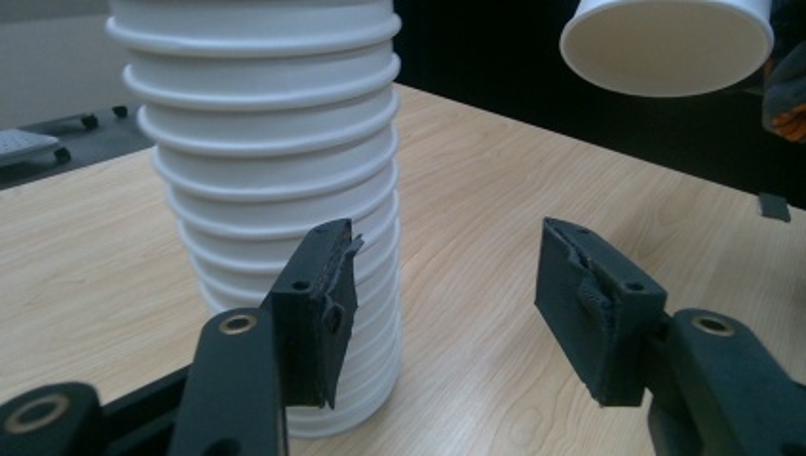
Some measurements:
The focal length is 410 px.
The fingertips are 13 cm off the table.
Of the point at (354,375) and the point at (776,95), the point at (354,375) is lower.
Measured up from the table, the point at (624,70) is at 14 cm.
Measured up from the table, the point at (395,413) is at 0 cm.
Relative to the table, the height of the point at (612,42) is 16 cm.
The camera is 20 cm above the table.
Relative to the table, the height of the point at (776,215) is 0 cm.
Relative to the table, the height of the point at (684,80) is 14 cm.
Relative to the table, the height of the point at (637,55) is 15 cm.
